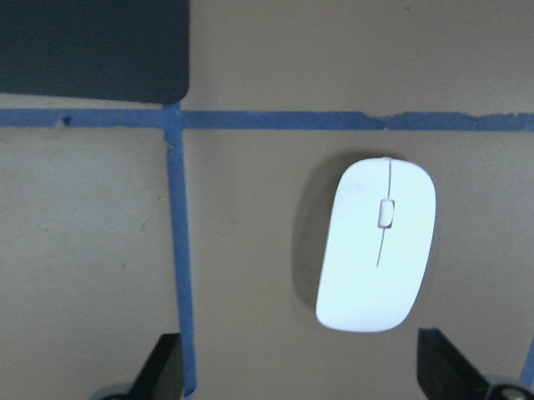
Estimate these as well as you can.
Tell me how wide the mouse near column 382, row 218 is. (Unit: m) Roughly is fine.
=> 0.06 meters
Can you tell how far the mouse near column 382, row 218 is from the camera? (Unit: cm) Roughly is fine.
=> 20 centimeters
